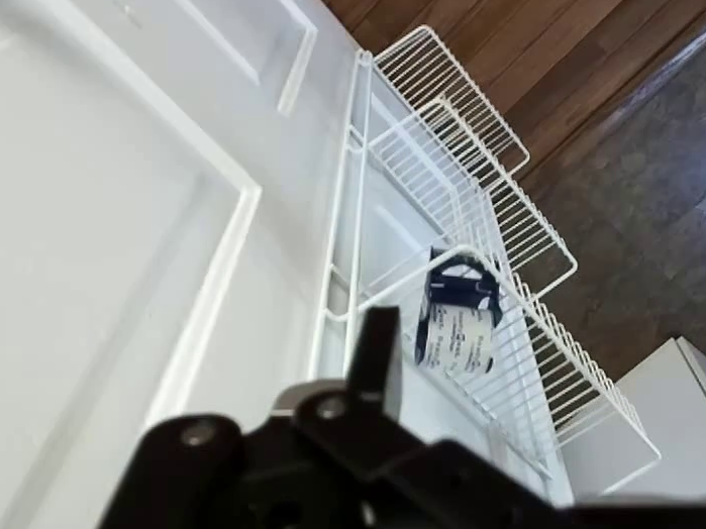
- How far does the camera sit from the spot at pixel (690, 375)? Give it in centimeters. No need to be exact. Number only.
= 147
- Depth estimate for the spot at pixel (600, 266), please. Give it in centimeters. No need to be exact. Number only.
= 149
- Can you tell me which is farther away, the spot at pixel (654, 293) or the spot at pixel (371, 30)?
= spot at pixel (654, 293)
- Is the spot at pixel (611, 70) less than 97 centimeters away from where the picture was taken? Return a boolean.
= False
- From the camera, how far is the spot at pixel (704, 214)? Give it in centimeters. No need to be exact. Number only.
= 142
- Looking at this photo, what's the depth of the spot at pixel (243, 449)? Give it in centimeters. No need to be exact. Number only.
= 11
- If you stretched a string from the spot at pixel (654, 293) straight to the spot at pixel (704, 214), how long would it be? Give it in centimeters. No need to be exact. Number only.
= 20
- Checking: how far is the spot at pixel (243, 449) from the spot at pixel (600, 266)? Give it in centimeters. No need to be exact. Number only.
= 148
